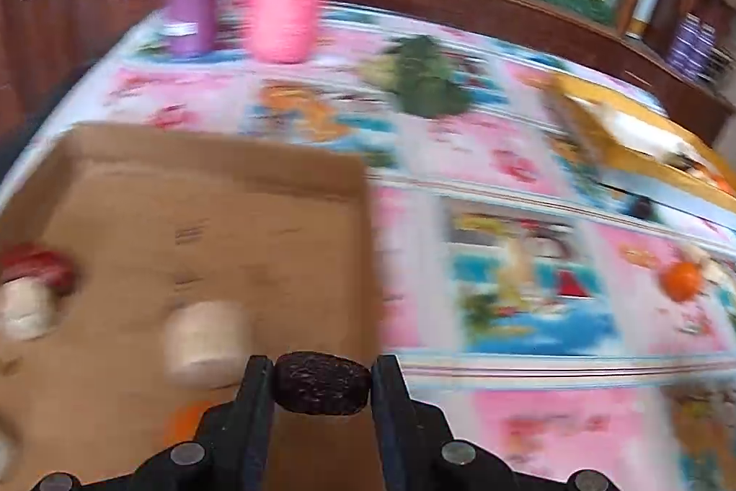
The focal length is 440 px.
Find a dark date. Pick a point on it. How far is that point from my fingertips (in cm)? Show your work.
Where the fingertips would meet: at (322, 367), depth ≈ 13.1 cm
Dark date: at (324, 385), depth ≈ 11.2 cm
Forward = object depth - fingertip depth = 11.2 - 13.1 = -1.9 cm
Right of the fingertips ≈ 0.0 cm
Down from the fingertips ≈ 0.0 cm
Straight-line distance = √(forward² + right² + down²) = √((-1.9)² + 0.0² + 0.0²) = 1.9 cm
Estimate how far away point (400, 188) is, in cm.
31.0
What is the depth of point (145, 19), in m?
0.458
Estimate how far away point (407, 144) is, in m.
0.352
